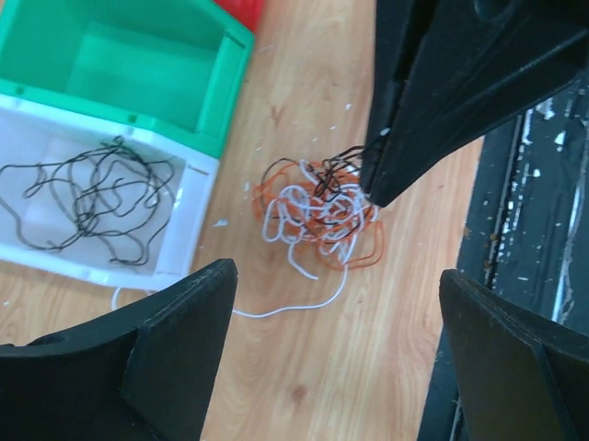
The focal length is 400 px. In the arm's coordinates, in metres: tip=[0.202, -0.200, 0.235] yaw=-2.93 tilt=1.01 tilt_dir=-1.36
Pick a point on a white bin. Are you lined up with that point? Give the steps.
White bin: at (20, 132)
Spot straight below the gripper: (335, 278)
Error right in the image ≈ -0.272 m
Error up in the image ≈ 0.116 m
Image right, in the arm's axes = (cos(yaw), sin(yaw)) = (cos(-2.93), sin(-2.93)) = (-0.978, -0.210)
Image up, in the arm's axes = (-sin(yaw), cos(yaw)) = (0.210, -0.978)
Move = error right × image right + error up × image up = -0.272 × (-0.978, -0.210) + 0.116 × (0.210, -0.978) = (0.290, -0.056) m
New position = tip + move = (0.202, -0.200) + (0.290, -0.056) = (0.492, -0.256) m
Length of the move = √(0.290² + (-0.056)²) = 0.295 m
Lined up (within 0.02 m)? 0.295 ≥ 0.02, so no
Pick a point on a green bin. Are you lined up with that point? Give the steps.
Green bin: at (134, 63)
Spot straight below the gripper: (335, 278)
Error right in the image ≈ -0.201 m
Error up in the image ≈ 0.203 m
Image right, in the arm's axes = (cos(yaw), sin(yaw)) = (cos(-2.93), sin(-2.93)) = (-0.978, -0.210)
Image up, in the arm's axes = (-sin(yaw), cos(yaw)) = (0.210, -0.978)
Move = error right × image right + error up × image up = -0.201 × (-0.978, -0.210) + 0.203 × (0.210, -0.978) = (0.239, -0.156) m
New position = tip + move = (0.202, -0.200) + (0.239, -0.156) = (0.441, -0.356) m
Length of the move = √(0.239² + (-0.156)²) = 0.285 m
Lined up (within 0.02 m)? 0.285 ≥ 0.02, so no
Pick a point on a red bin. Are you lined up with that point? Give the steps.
Red bin: at (248, 18)
Spot straight below the gripper: (335, 278)
Error right in the image ≈ -0.084 m
Error up in the image ≈ 0.231 m
Image right, in the arm's axes = (cos(yaw), sin(yaw)) = (cos(-2.93), sin(-2.93)) = (-0.978, -0.210)
Image up, in the arm's axes = (-sin(yaw), cos(yaw)) = (0.210, -0.978)
Move = error right × image right + error up × image up = -0.084 × (-0.978, -0.210) + 0.231 × (0.210, -0.978) = (0.131, -0.208) m
New position = tip + move = (0.202, -0.200) + (0.131, -0.208) = (0.333, -0.408) m
Length of the move = √(0.131² + (-0.208)²) = 0.246 m
Lined up (within 0.02 m)? 0.246 ≥ 0.02, so no
